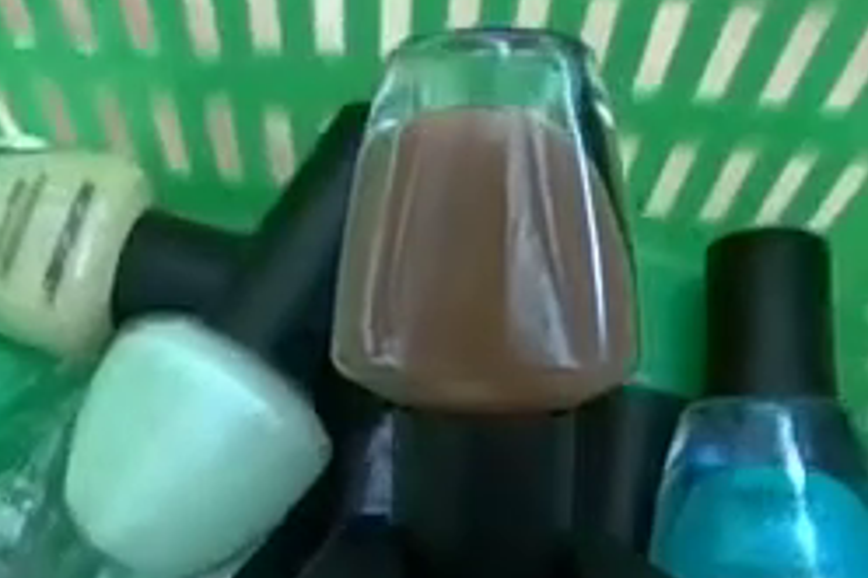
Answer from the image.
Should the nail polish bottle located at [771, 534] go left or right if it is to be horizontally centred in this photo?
Left.
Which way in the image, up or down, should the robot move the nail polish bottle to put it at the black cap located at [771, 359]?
Up.
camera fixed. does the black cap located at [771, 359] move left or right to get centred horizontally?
Left.
